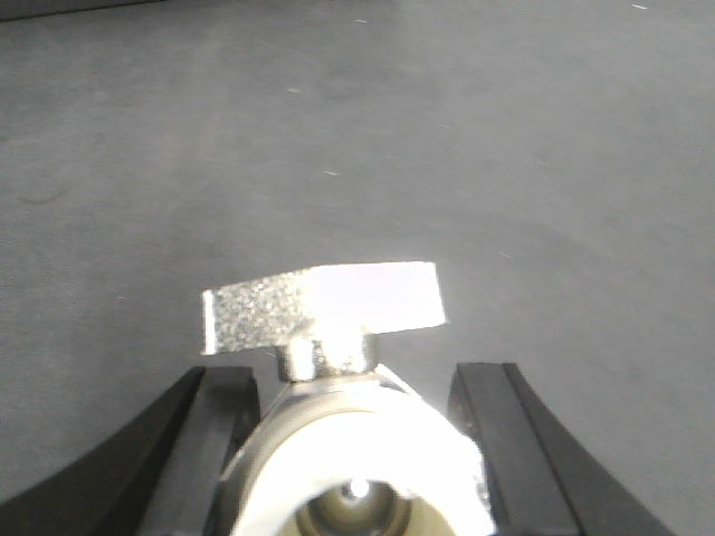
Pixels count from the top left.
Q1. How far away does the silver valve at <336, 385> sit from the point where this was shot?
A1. 9.8 centimeters.

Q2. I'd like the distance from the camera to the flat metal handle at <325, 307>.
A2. I'd say 10.6 centimeters.

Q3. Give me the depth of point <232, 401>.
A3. It's roughly 10.2 centimeters from the lens.

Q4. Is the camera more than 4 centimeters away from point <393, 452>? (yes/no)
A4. yes

